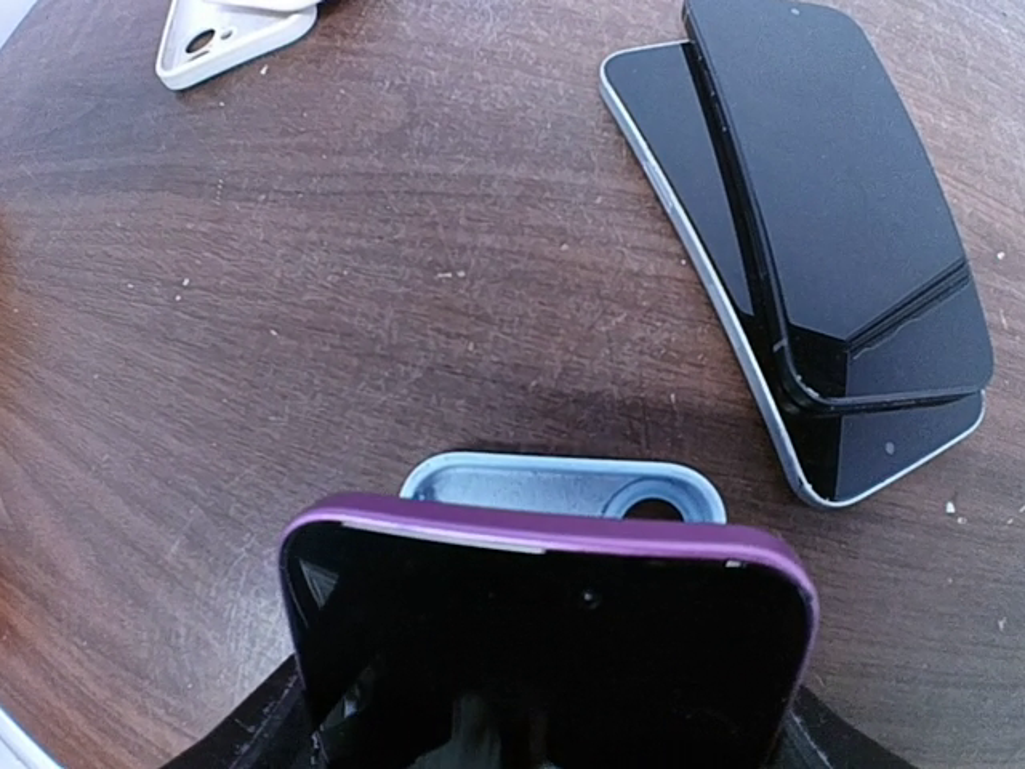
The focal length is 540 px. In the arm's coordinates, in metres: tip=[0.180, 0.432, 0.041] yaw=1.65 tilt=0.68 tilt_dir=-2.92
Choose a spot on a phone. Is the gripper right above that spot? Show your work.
Phone: pixel (596, 641)
Where the gripper would land: (529, 672)
Error right in the picture ≈ 0.012 m
Error up in the picture ≈ 0.014 m
Picture right, in the arm's axes = (cos(yaw), sin(yaw)) = (cos(1.65), sin(1.65)) = (-0.079, 0.997)
Picture up, in the arm's axes = (-sin(yaw), cos(yaw)) = (-0.997, -0.079)
Move = error right × picture right + error up × picture up = 0.012 × (-0.079, 0.997) + 0.014 × (-0.997, -0.079) = (-0.015, 0.011) m
Goal = tip + move = (0.180, 0.432) + (-0.015, 0.011) = (0.165, 0.443) m
Distance to move = √((-0.015)² + 0.011²) = 0.019 m
Lined up (within 0.02 m)? 0.019 < 0.02, so yes
